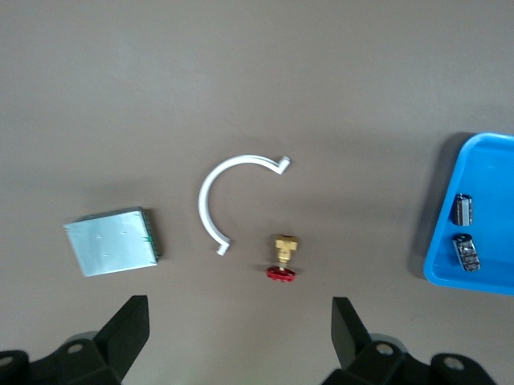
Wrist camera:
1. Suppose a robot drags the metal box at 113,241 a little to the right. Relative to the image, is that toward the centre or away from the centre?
Toward the centre.
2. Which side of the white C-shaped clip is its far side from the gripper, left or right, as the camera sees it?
Right.
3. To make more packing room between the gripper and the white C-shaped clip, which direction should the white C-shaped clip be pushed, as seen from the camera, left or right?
Right.
